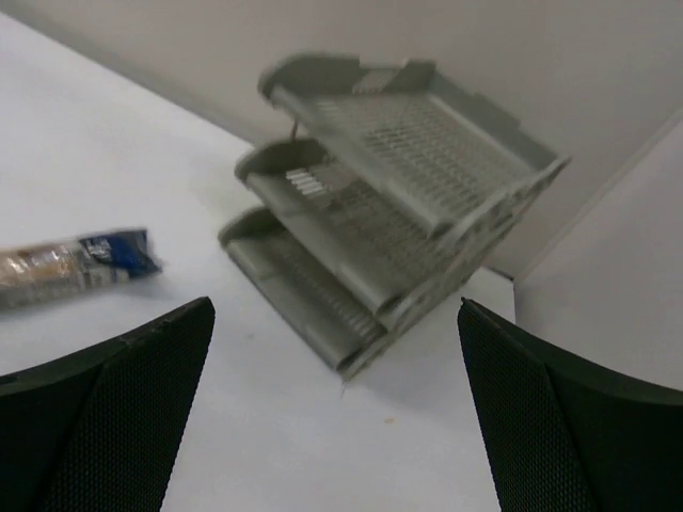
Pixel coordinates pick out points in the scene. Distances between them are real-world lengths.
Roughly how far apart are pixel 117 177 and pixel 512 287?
64.3 centimetres

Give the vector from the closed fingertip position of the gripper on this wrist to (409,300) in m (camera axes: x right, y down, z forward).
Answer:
(0.061, 0.026, 0.248)

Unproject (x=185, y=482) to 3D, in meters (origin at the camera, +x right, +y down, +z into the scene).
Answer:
(-0.139, 0.192, 0.346)

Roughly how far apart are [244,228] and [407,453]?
0.329 m

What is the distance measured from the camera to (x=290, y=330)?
494mm

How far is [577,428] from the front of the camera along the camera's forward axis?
71mm

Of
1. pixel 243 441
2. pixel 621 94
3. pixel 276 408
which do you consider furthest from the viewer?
pixel 621 94

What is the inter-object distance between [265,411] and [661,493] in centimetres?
40.0

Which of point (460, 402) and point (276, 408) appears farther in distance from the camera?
point (460, 402)

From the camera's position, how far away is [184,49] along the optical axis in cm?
71.1

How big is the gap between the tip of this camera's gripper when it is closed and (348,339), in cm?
35.6

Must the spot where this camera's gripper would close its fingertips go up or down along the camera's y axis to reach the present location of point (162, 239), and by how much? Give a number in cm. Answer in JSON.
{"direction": "up", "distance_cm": 3.6}

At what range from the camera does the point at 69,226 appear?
47.0 cm

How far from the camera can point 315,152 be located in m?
0.533

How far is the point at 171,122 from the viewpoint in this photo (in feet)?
2.244

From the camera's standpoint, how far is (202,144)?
67.2cm

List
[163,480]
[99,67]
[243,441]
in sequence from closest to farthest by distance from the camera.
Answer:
1. [163,480]
2. [243,441]
3. [99,67]

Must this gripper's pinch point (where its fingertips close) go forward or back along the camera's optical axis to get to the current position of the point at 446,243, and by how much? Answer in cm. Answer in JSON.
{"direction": "forward", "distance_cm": 19.1}

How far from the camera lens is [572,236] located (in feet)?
2.211

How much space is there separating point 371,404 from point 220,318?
194 mm

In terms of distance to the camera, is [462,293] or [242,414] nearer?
[242,414]

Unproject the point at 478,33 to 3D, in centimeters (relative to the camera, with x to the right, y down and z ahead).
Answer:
(17.6, -30.3, 57.2)

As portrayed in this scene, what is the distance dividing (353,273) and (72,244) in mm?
285

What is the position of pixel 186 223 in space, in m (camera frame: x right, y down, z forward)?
(-0.214, -0.038, 0.543)

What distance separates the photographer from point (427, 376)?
0.524m

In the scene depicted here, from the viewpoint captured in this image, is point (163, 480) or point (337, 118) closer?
point (163, 480)

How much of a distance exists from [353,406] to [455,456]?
12.6 cm
